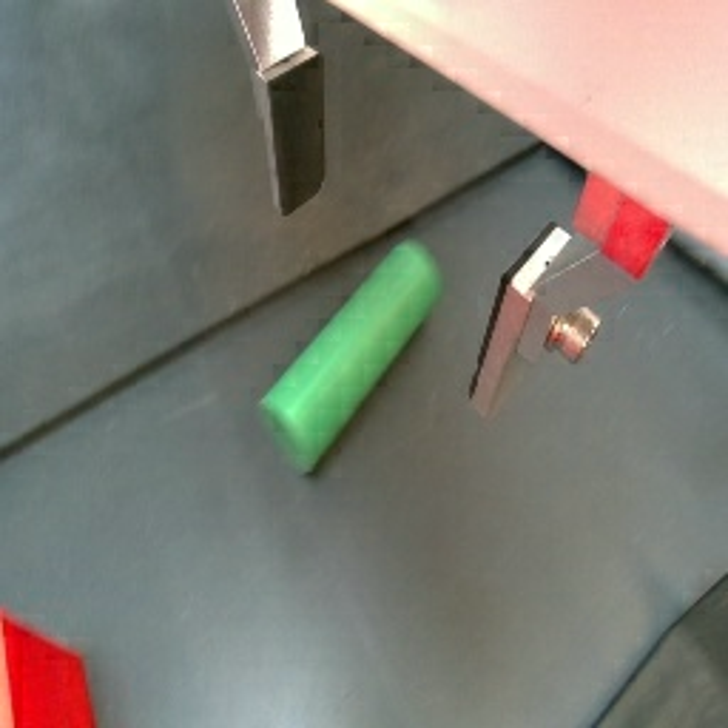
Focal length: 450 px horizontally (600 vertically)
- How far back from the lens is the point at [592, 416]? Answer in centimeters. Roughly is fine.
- Around 22 cm.
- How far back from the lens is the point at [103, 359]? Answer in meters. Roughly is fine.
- Its depth is about 0.22 m.
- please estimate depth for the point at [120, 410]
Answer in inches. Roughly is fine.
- It's about 9 in away.
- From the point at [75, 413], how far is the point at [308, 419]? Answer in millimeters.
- 128 mm or so.
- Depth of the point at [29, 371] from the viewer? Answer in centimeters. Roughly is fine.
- I'd say 21 cm.
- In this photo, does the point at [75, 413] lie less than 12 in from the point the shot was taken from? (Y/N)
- Y
